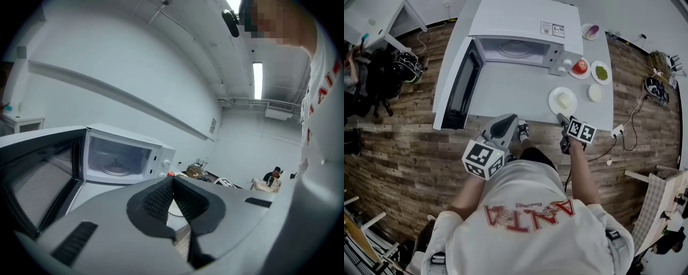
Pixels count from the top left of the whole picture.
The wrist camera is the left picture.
how far between the spot at pixel (x=218, y=147) and the spot at pixel (x=152, y=174)
Use mm. Roughly is fine. Tell me briefly.
About 3561 mm, straight-line.
Of the two, the spot at pixel (x=179, y=103) and the spot at pixel (x=218, y=147), which one is farther back? Answer in a sentence.
The farther one is the spot at pixel (x=218, y=147).
Where along the depth axis is the spot at pixel (x=108, y=178), counting from the camera in mm? Roughly is fine. Tell me briefly.
Roughly 295 mm from the viewpoint.
Can you tell if the spot at pixel (x=170, y=150) is closer to the camera than the spot at pixel (x=128, y=101)? Return a boolean.
True
I want to know how far the spot at pixel (x=122, y=174) is from the camera. Use mm. Roughly is fine. Tell me briefly.
Around 359 mm.
What is the direct line distance between the spot at pixel (x=179, y=103) and the spot at pixel (x=108, y=178) in mm? Roughly is fine. Answer in a sentence.
That's roughly 1730 mm.
Not the pixel distance, the real one: how far is the spot at pixel (x=122, y=174) from the spot at pixel (x=170, y=150) in mm? Roughly is fine. Tell me briefly.
Somewhere around 277 mm.
How far is the spot at pixel (x=152, y=174) from me, looking through this camera in mm? Roughly is fine. Answer in a sentence.
The depth is 414 mm.
